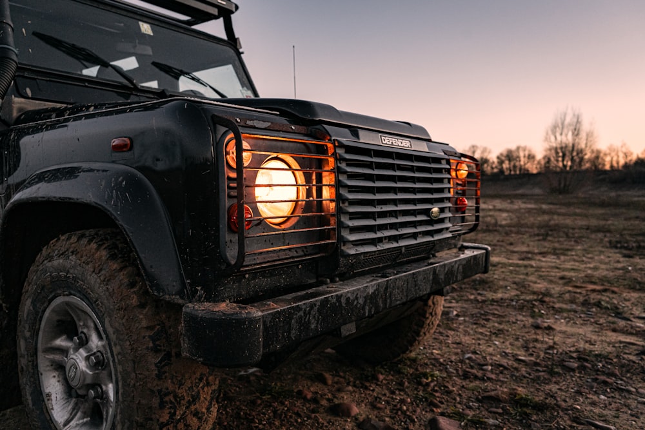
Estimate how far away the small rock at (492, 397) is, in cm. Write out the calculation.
Opposite edges: (481, 395), (508, 398)
Physical span ≈ 16.8 cm
Apparent span = √((508 − 481)² + (398 − 395)²) = 27 px
Focal length ≈ 480 px
Distance from the camera = focal length × physical span ÷ apparent span = 480 × 16.8 ÷ 27 = 298.7 cm
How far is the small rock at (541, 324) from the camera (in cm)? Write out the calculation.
Opposite edges: (530, 325), (554, 327)
Physical span ≈ 21.5 cm
Apparent span = √((554 − 530)² + (327 − 325)²) = 24 px
Distance from the camera = focal length × physical span ÷ apparent span = 480 × 21.5 ÷ 24 = 430.0 cm
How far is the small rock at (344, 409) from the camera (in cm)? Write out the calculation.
Opposite edges: (329, 408), (359, 411)
Physical span ≈ 17.6 cm
Apparent span = √((359 − 329)² + (411 − 408)²) = 30 px
Distance from the camera = focal length × physical span ÷ apparent span = 480 × 17.6 ÷ 30 = 281.6 cm
